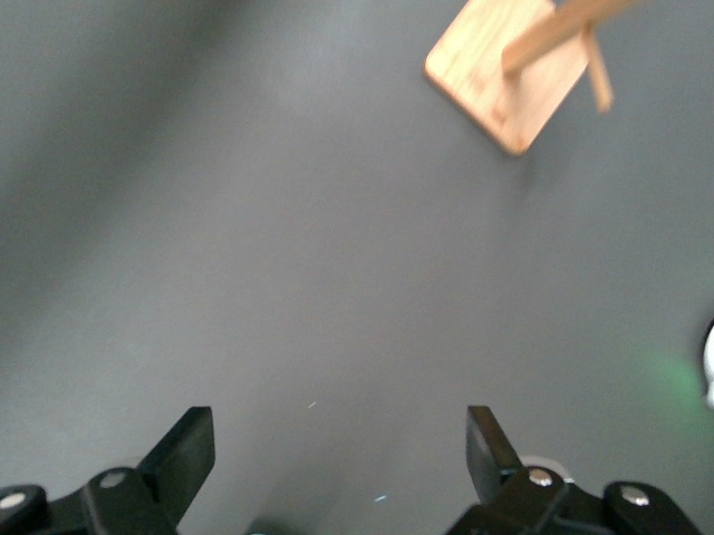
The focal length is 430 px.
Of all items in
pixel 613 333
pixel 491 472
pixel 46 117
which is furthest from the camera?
pixel 613 333

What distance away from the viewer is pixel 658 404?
1.984ft

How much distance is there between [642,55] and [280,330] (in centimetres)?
56.7

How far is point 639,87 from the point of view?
54.7cm

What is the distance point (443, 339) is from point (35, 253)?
463mm

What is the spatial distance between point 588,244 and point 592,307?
3.30 inches

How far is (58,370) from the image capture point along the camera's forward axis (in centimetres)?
46.1

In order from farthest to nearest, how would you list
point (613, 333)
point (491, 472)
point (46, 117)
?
1. point (613, 333)
2. point (46, 117)
3. point (491, 472)

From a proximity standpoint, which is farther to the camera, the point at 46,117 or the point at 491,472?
the point at 46,117

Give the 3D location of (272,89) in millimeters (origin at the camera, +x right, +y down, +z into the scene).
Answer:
(-95, -196, 469)

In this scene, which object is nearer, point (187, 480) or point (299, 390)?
point (187, 480)

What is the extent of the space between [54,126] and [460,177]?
1.446 feet

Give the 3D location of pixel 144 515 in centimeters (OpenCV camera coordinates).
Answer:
(-4.4, 5.0, 8.6)

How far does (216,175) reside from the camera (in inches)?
18.44

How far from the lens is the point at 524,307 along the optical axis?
551mm

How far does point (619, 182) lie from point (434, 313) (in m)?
0.299

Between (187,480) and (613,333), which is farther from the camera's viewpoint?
(613,333)

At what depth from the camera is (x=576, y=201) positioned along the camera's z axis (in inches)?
21.59

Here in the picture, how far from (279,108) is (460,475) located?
50.4cm

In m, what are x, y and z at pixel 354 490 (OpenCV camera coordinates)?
(-0.008, 0.278, 0.537)

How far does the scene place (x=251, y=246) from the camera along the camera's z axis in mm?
483

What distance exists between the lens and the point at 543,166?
535 millimetres

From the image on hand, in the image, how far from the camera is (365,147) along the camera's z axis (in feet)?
1.618
